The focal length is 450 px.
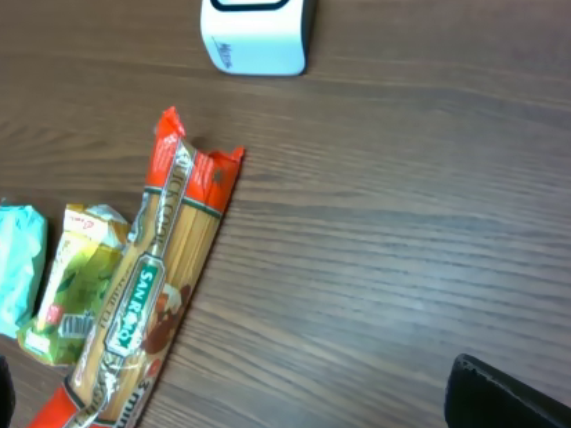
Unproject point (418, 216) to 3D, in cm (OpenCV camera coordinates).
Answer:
(10.0, 0.2, 35.9)

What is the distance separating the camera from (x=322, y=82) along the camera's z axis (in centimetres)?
40.7

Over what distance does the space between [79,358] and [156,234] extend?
13.0cm

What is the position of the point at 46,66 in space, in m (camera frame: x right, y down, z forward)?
(-0.278, -0.172, 0.490)

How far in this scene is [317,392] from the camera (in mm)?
338

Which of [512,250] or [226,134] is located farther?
[226,134]

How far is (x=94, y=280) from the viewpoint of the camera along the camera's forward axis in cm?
36.5

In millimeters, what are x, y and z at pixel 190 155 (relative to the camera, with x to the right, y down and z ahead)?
(-77, -47, 353)

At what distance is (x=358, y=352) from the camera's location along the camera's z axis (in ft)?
1.115

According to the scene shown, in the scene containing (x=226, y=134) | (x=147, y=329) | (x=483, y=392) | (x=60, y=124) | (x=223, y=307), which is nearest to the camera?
(x=483, y=392)

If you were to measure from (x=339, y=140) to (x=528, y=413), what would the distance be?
0.327 metres

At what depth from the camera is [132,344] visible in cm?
32.9

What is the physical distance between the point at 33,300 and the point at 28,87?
0.844 ft

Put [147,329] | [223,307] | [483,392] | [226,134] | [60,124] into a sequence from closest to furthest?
[483,392] → [147,329] → [223,307] → [226,134] → [60,124]

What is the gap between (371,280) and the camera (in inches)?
13.87

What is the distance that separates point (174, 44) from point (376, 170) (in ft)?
0.815

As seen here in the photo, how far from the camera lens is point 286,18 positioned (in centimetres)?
36.1

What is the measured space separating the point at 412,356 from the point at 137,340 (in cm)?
20.2

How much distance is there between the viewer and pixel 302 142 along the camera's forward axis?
39.5 centimetres

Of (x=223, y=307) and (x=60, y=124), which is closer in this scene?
(x=223, y=307)

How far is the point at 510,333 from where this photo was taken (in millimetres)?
325

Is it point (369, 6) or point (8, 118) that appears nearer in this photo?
point (369, 6)

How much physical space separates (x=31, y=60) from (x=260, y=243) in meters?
0.370
